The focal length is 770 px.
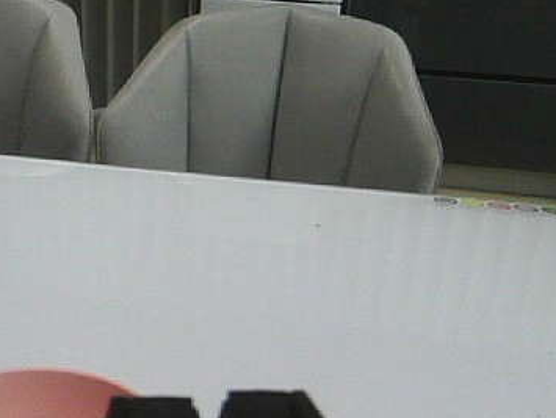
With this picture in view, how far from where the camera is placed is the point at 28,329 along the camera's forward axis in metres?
0.52

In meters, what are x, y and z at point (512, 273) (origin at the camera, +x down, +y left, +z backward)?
(0.057, -0.204, -0.706)

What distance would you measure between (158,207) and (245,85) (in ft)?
1.42

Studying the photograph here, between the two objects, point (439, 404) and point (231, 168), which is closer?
point (439, 404)

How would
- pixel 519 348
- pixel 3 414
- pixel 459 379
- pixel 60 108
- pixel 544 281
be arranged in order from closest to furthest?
1. pixel 3 414
2. pixel 459 379
3. pixel 519 348
4. pixel 544 281
5. pixel 60 108

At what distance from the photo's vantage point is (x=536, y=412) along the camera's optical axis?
1.630 feet

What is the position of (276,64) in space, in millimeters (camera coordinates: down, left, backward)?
(-217, 4, -1182)

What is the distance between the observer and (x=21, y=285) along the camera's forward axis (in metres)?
0.58

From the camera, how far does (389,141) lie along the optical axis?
1.08 meters

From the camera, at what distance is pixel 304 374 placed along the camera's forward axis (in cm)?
50.6

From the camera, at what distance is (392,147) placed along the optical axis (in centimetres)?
107.6

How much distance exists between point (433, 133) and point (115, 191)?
17.75 inches

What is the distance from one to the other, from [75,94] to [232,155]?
0.25 meters

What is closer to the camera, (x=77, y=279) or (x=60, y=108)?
(x=77, y=279)

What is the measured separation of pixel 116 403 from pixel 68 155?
101.5 centimetres

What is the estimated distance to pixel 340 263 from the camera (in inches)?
27.07

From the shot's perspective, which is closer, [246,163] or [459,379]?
[459,379]

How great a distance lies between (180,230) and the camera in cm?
72.9

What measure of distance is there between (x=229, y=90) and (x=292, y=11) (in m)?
0.16

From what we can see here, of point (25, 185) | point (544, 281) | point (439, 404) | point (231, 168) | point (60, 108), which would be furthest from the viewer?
point (231, 168)

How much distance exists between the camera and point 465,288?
66.3 centimetres

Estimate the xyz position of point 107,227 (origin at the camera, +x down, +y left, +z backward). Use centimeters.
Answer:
(1.7, 16.1, -71.6)

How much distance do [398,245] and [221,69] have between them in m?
0.52
